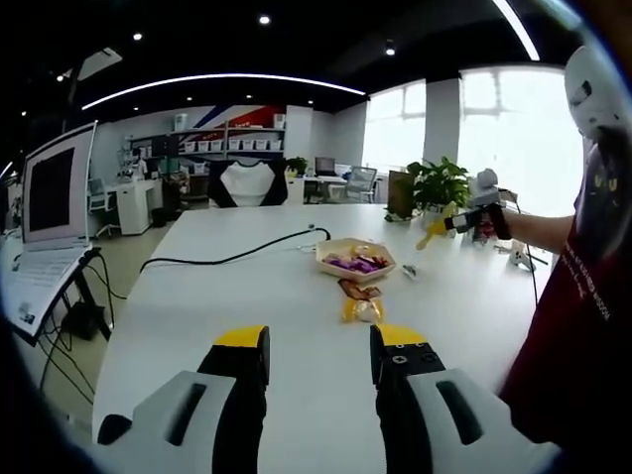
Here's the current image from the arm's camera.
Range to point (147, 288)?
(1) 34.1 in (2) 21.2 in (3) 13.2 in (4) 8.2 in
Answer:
(3)
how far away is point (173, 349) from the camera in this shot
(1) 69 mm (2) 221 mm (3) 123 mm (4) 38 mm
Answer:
(2)
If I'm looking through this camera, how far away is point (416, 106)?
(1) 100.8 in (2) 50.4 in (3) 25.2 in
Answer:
(1)
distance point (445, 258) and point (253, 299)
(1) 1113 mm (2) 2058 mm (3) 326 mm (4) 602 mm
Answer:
(4)
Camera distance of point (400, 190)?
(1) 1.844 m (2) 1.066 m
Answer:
(2)
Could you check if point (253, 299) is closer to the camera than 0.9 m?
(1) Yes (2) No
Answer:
(1)
